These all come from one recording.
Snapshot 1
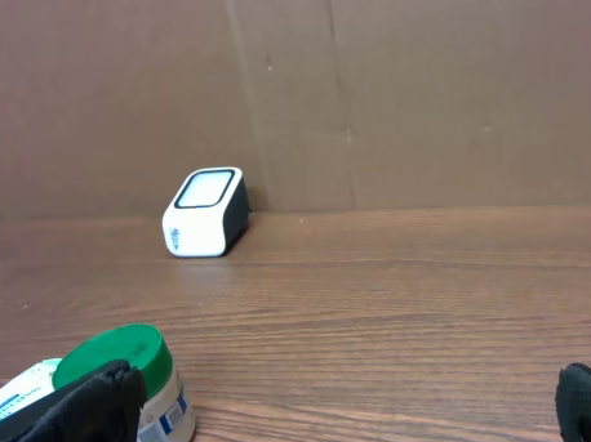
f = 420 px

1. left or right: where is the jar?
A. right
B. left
B
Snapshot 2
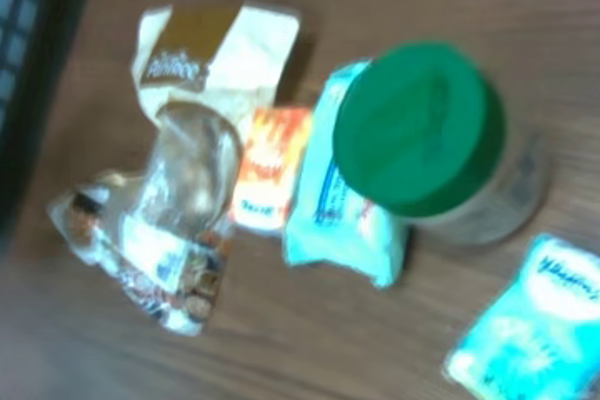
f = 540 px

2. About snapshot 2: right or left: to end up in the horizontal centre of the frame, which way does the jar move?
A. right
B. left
B
